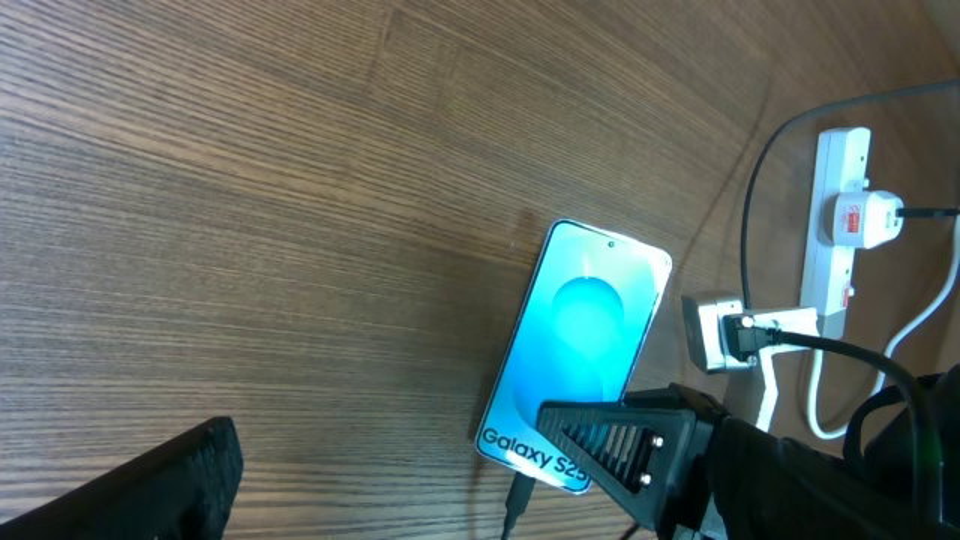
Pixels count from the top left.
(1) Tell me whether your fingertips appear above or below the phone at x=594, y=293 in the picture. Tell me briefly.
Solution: In the picture, the fingertips are below the phone at x=594, y=293.
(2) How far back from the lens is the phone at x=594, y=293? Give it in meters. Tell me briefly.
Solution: Roughly 0.279 meters from the viewpoint.
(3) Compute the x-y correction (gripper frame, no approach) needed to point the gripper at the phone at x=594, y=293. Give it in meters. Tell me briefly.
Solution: Go 0.066 meters to the right and 0.062 meters down.
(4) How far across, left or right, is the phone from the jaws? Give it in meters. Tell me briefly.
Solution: Probably 0.066 meters to the right.
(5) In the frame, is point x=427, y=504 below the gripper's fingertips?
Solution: Yes.
